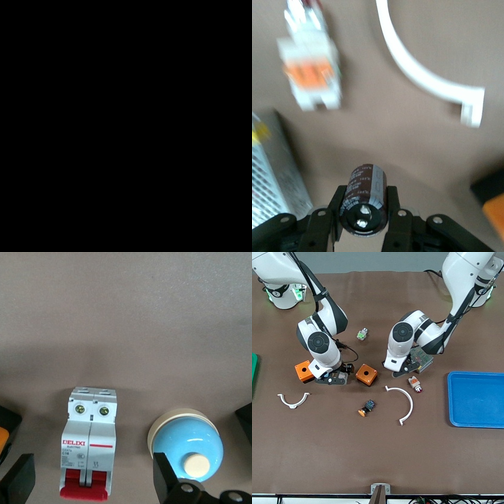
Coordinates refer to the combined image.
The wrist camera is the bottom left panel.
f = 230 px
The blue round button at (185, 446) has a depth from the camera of 18.2 cm.
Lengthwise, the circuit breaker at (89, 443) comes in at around 8.5 cm.
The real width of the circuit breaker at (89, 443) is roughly 3.6 cm.
